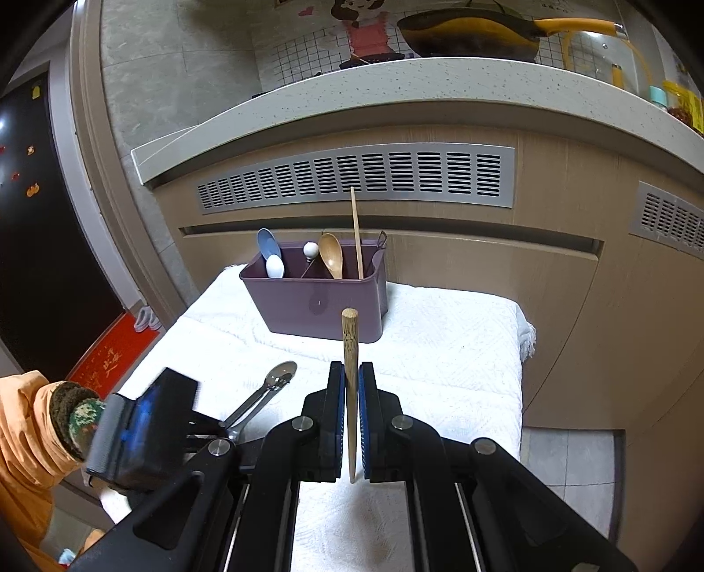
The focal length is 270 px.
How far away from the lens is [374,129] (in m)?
0.297

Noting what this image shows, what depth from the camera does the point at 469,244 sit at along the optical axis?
34.7cm

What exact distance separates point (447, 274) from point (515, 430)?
0.805 ft

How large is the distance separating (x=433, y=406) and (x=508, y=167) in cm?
29.2

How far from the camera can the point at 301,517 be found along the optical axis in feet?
0.627

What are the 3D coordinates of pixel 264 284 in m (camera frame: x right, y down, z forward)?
(-0.111, -0.018, 0.335)

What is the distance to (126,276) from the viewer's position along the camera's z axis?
4.834 ft

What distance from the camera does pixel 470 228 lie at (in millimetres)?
341

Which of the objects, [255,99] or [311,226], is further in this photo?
[311,226]

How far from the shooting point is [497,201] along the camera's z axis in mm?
291

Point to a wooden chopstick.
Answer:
(350, 352)

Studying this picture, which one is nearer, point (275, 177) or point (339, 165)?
point (339, 165)

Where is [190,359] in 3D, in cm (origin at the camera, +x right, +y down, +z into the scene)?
(-26.4, 10.0, 38.2)

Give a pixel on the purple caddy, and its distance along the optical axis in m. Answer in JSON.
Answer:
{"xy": [314, 308], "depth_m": 0.338}

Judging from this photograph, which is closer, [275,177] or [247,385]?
[247,385]

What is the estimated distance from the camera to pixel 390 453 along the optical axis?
0.075 m

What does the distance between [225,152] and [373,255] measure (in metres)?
0.332

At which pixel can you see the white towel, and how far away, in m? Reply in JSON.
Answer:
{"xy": [440, 352], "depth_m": 0.320}

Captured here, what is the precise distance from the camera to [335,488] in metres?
0.214

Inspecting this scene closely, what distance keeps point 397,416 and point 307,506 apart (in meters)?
0.202
